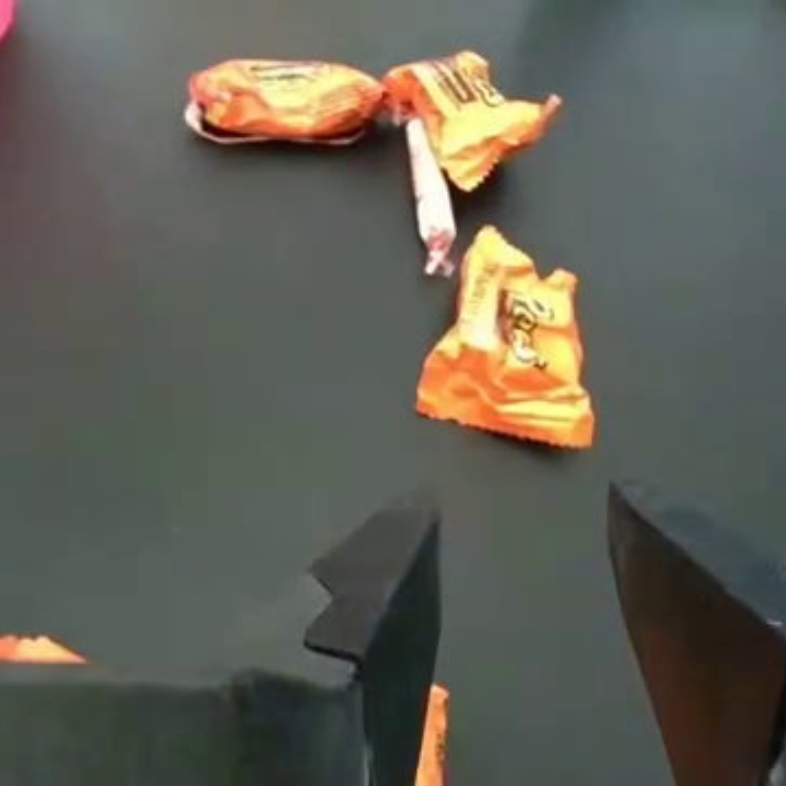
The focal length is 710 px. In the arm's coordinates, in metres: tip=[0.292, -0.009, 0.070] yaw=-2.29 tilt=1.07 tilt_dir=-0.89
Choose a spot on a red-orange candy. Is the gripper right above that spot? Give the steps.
Red-orange candy: pixel (509, 343)
Going straight down, the gripper lands at: (407, 680)
Gap right in the picture: about 0.019 m
Gap up in the picture: about 0.089 m
Picture right, in the arm's axes = (cos(yaw), sin(yaw)) = (cos(-2.29), sin(-2.29)) = (-0.659, -0.752)
Picture up, in the arm's axes = (-sin(yaw), cos(yaw)) = (0.752, -0.659)
Move = gap right * picture right + gap up * picture up = 0.019 * (-0.659, -0.752) + 0.089 * (0.752, -0.659) = (0.054, -0.073) m
Goal = tip + move = (0.292, -0.009) + (0.054, -0.073) = (0.346, -0.082) m
Distance to move = sqrt(0.054^2 + (-0.073)^2) = 0.091 m
Lined up (within 0.02 m)? 0.091 >= 0.02, so no
